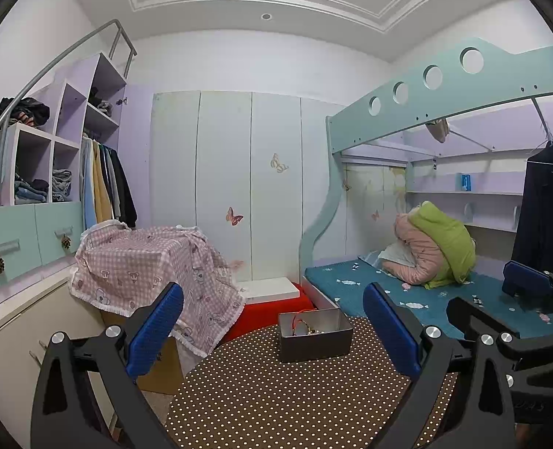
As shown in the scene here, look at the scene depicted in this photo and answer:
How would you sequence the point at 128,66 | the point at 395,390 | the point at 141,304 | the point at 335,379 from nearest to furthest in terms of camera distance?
1. the point at 395,390
2. the point at 335,379
3. the point at 141,304
4. the point at 128,66

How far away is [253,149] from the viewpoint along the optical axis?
1574 millimetres

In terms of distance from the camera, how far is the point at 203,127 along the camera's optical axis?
1464 mm

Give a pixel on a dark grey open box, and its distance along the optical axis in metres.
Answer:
(315, 338), 0.376 metres

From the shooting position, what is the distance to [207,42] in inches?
53.42

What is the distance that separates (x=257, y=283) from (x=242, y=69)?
1680mm

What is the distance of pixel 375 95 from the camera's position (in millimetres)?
1056

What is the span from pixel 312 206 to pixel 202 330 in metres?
1.186

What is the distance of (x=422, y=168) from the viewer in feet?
5.778

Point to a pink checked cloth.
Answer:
(152, 267)

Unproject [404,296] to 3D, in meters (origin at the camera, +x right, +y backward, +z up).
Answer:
(0.769, -1.143, -0.431)

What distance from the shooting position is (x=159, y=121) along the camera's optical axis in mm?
1364

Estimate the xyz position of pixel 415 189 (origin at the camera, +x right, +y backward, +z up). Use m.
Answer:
(1.337, -1.850, 0.330)

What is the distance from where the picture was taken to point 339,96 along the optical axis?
1705 mm

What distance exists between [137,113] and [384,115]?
63.93 inches

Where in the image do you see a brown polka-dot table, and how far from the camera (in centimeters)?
(273, 399), 28.4 centimeters

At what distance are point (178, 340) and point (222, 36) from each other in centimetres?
217.3

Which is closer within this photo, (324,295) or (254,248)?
(324,295)

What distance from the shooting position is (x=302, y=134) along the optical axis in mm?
1648

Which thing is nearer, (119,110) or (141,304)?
(141,304)

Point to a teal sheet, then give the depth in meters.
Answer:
(438, 296), 1.037 meters
